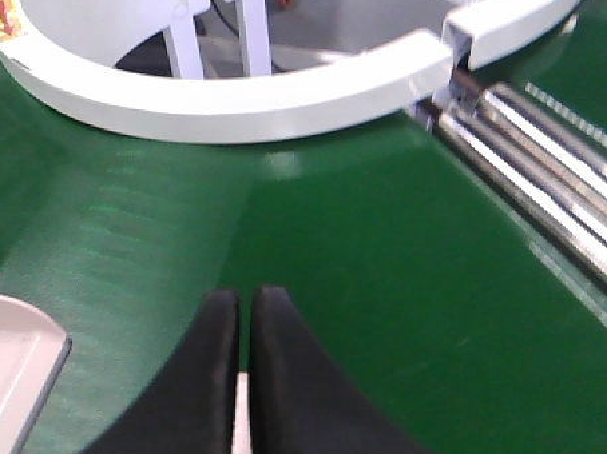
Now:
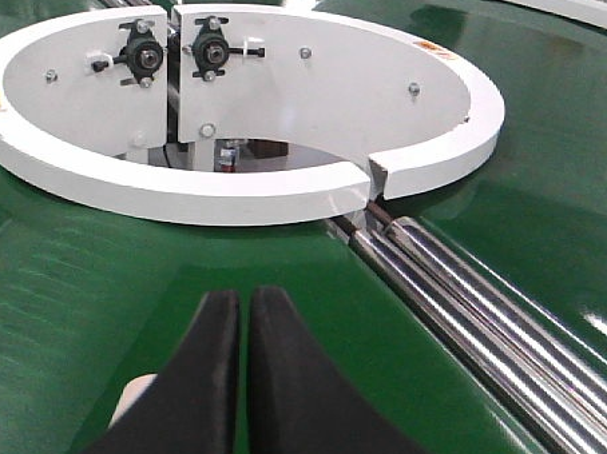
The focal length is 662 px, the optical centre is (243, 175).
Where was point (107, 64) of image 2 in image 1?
out of view
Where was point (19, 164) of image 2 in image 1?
[55, 99]
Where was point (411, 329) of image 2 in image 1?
[516, 237]
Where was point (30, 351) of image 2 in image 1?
[107, 325]
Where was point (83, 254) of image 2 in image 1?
[142, 197]
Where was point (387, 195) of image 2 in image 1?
[473, 65]
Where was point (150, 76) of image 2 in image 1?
out of view
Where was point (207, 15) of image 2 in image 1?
out of view
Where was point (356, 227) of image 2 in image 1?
[441, 109]
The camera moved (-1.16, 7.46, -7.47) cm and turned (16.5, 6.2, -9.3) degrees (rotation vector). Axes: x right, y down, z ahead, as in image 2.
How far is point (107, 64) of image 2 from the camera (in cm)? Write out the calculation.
Same point in image 1: out of view, so can't triangulate
Depth by eye ≈ 97.7 cm
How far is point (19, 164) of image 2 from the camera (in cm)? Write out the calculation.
Same point in image 1: (55, 99)
Lens distortion: small
With the camera's turn undone = (55, 99) rotated by (-16.5, -6.2, 9.3) degrees = (-26, 254)
Shift in y = 254 - 164 = 90 px
Pixels from centre = 254 - 175 = 79 px
Depth = (focal length * move down - pixels from centre * move ahead) / shift = (662 * 7.46 - 79 * (-7.47)) / 90 = (4938.52 - (-590.13)) / 90 = 5528.65 / 90 = 61.4 cm
